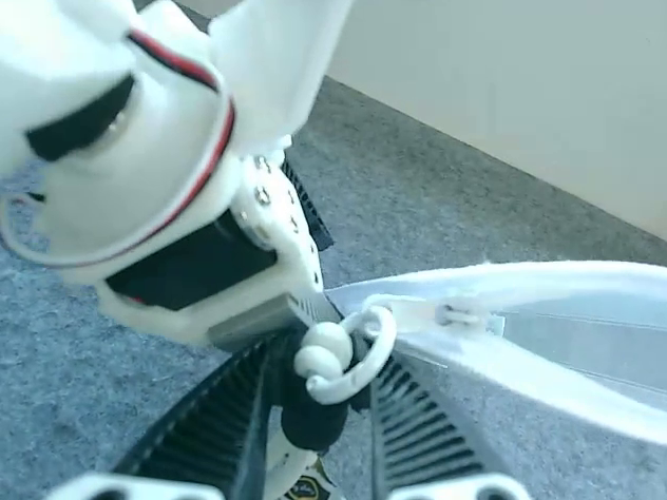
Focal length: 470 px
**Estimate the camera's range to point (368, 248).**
Somewhere near 14.3 inches.

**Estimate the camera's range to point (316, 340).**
Somewhere near 4.6 inches.

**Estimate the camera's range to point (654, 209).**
Somewhere near 18.7 inches.

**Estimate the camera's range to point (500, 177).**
Somewhere near 18.7 inches.

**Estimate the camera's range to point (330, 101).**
Somewhere near 18.9 inches.

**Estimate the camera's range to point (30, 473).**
Somewhere near 8.5 inches.

